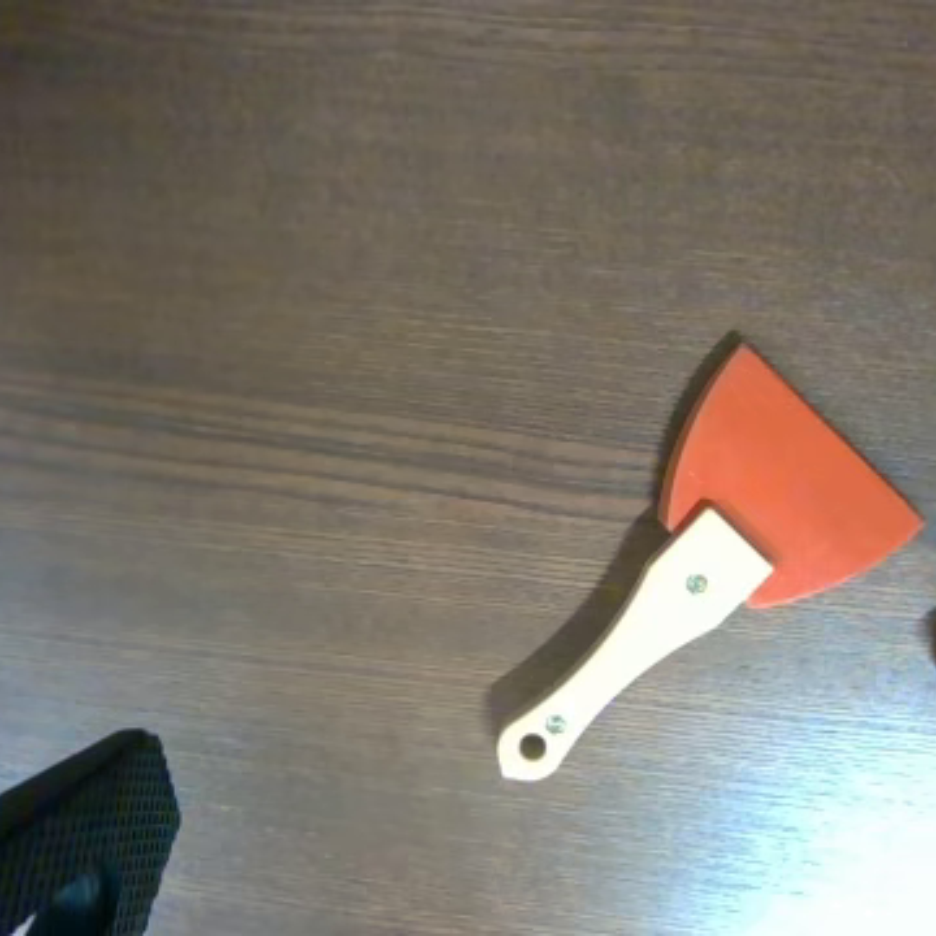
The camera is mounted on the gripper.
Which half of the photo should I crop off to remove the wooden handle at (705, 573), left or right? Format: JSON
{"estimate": "right"}
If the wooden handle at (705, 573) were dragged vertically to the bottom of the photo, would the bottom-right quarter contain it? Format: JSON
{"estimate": "yes"}
